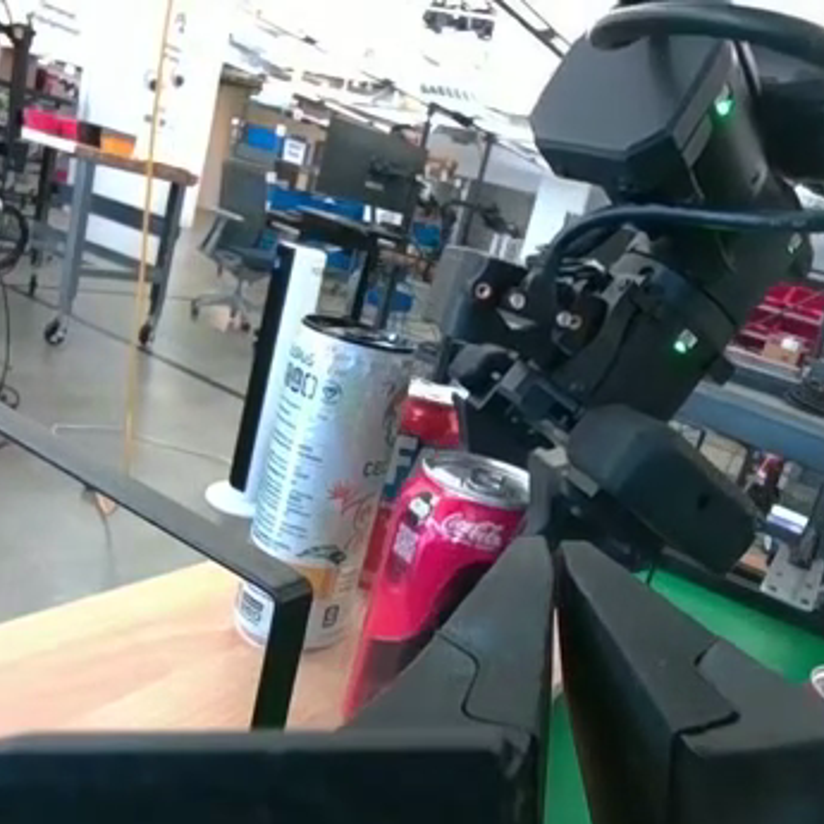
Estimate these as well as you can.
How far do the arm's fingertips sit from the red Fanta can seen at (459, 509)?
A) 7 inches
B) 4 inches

A

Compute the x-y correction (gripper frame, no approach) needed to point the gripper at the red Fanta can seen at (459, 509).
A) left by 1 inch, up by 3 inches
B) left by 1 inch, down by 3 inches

B

